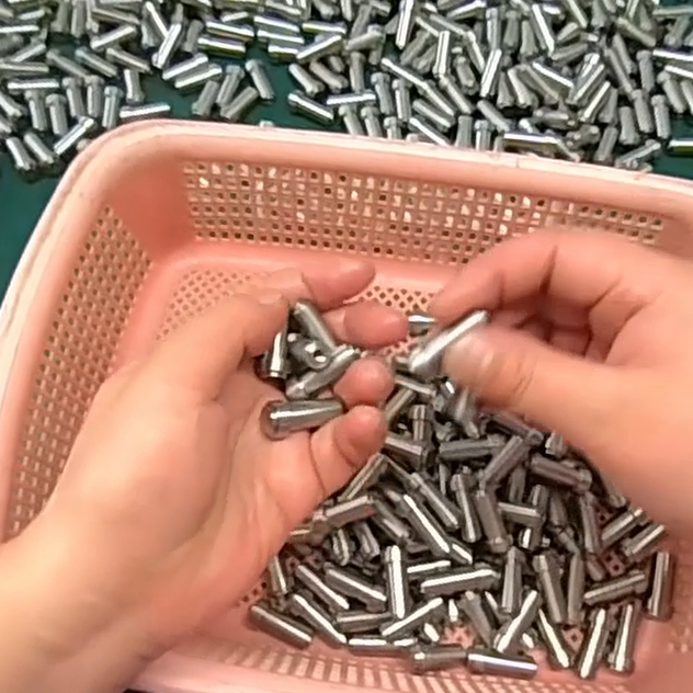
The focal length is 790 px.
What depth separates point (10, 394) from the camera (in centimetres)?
28.4

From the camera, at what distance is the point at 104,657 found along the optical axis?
0.683 ft

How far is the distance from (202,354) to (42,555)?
6.6 cm

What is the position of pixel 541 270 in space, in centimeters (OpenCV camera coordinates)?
(5.7, -2.2, 23.4)

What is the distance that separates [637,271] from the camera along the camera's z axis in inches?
8.78

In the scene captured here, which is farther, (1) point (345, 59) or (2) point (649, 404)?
(1) point (345, 59)

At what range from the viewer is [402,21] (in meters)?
0.45

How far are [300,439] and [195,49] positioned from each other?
0.28 meters

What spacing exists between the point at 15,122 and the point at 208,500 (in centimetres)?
29.6

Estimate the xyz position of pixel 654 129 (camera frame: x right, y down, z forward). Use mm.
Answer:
(164, -115, 425)

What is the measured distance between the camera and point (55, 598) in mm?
198

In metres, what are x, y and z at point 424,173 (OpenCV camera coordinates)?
(0.032, -0.072, 0.330)

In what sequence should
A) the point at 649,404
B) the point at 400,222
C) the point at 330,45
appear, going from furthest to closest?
the point at 330,45 → the point at 400,222 → the point at 649,404

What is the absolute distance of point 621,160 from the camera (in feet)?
1.37

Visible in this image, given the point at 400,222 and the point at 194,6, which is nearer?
the point at 400,222

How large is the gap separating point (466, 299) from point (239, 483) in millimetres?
88

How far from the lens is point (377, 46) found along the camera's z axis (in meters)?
0.44

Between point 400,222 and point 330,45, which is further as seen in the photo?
point 330,45

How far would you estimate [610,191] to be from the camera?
31.9 cm

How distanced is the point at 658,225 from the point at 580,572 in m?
0.15

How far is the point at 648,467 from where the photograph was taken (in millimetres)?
216

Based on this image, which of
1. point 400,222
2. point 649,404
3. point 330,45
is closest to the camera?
point 649,404

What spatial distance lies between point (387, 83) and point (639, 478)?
288mm
